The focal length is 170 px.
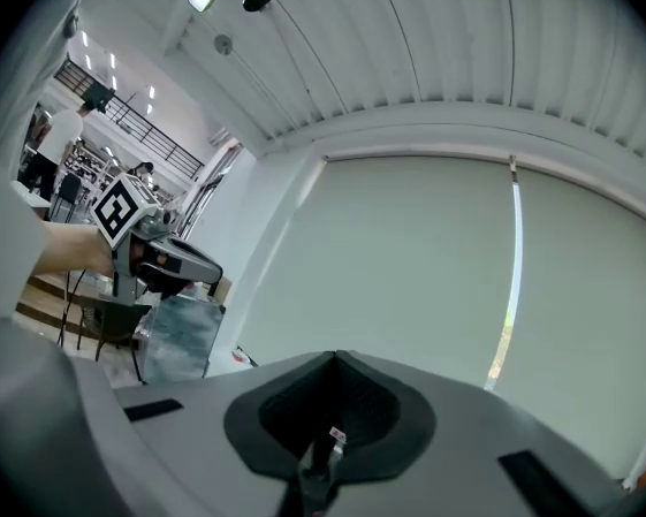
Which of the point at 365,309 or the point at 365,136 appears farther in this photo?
the point at 365,136

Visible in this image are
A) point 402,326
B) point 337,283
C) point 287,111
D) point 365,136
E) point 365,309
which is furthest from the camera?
point 287,111

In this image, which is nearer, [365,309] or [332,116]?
[365,309]

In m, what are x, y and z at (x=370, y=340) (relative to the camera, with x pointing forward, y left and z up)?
(0.904, -0.265, -0.465)

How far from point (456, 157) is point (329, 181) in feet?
3.70

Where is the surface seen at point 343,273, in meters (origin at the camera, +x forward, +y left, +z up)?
(1.159, -0.139, -0.101)

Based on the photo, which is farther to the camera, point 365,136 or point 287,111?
point 287,111

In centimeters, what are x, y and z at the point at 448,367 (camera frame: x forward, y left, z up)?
(64.4, -61.7, -54.1)

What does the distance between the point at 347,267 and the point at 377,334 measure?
0.47 m

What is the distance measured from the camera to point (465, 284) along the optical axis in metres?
0.75

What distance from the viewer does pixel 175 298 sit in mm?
983

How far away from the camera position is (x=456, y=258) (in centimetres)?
82.1

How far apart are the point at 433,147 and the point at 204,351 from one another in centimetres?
249.5

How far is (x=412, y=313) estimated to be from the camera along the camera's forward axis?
84.3 cm

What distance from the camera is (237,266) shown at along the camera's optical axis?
1.47 metres

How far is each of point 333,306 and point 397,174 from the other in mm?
1136

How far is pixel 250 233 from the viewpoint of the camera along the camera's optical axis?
1578 millimetres

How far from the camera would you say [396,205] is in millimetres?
1152

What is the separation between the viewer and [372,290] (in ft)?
3.32

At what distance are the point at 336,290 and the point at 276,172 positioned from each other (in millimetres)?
1510

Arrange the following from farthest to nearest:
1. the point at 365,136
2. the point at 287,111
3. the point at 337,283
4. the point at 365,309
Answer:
1. the point at 287,111
2. the point at 365,136
3. the point at 337,283
4. the point at 365,309

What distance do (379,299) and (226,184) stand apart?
3.07 metres

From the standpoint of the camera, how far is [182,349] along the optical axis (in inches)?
41.00
